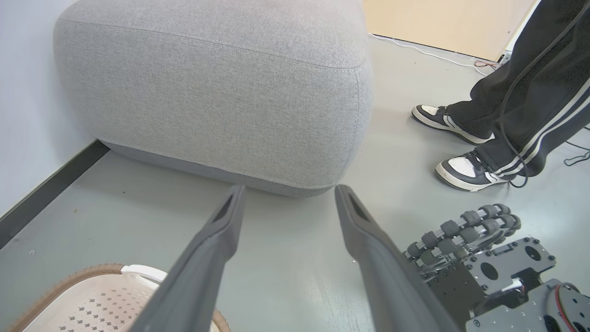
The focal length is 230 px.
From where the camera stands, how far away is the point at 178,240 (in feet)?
1.465

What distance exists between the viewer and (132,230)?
45.0 centimetres

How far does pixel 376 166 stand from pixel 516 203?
0.416 meters

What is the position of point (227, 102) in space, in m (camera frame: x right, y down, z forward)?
(-0.095, -0.085, 0.327)

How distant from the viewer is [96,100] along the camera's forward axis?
380mm

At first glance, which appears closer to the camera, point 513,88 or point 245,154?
point 245,154

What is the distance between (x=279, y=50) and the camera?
0.987 ft

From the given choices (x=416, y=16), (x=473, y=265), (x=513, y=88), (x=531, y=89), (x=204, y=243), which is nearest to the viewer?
(x=204, y=243)

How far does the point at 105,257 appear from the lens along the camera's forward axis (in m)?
0.407

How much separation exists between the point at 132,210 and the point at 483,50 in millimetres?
2170

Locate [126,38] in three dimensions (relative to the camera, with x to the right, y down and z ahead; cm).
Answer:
(-23.8, -17.6, 31.3)

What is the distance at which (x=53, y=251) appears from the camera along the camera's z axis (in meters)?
0.401

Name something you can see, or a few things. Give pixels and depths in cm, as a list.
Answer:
- seat (216,87): 31.9 cm

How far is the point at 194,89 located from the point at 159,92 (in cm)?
6.2

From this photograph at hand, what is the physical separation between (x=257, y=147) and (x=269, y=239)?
208 mm

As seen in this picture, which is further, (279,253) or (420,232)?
(420,232)

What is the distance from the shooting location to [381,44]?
1.552 meters

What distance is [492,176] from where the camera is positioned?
618 mm
